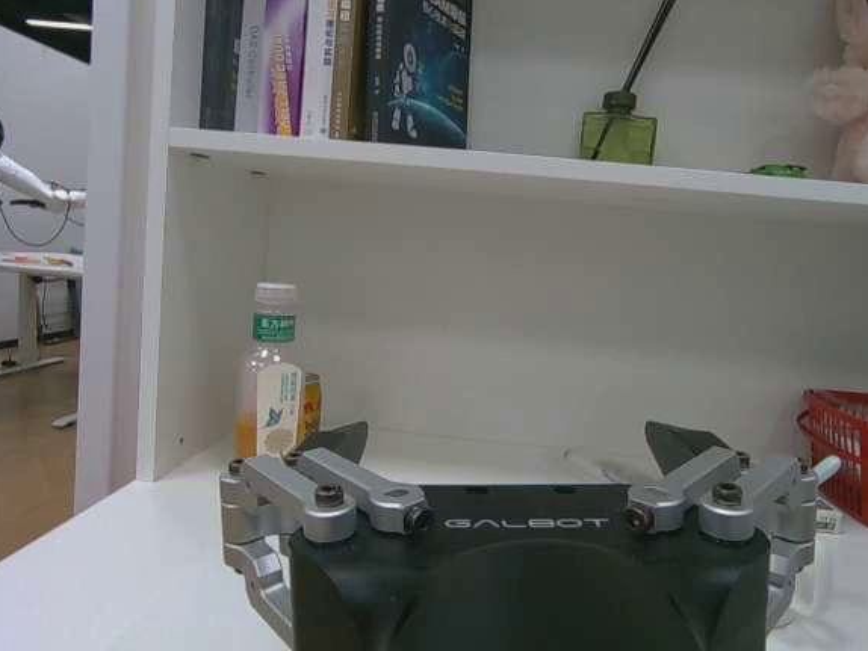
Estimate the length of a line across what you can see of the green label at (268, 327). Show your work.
Physical size ≈ 4.0 cm
Edges: (253, 327), (293, 329)
Size in the image = √((293 - 253)² + (329 - 327)²) = 40 px
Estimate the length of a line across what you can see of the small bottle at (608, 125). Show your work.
Physical size ≈ 8.9 cm
Edges: (582, 123), (657, 129)
Size in the image = √((657 - 582)² + (129 - 123)²) = 75 px
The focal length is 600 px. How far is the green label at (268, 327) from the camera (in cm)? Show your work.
Depth = focal length · physical size / size in the image = 600 · 4.0 / 40 = 60.0 cm
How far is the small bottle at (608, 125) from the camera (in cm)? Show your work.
Depth = focal length · physical size / size in the image = 600 · 8.9 / 75 = 71.2 cm
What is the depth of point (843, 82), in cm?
62.8
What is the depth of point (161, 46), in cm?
53.0
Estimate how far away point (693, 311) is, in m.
0.760
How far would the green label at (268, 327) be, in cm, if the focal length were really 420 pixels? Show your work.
Depth = focal length · physical size / size in the image = 420 · 4.0 / 40 = 42.0 cm
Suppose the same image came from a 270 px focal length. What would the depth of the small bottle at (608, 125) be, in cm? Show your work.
Depth = focal length · physical size / size in the image = 270 · 8.9 / 75 = 32.0 cm
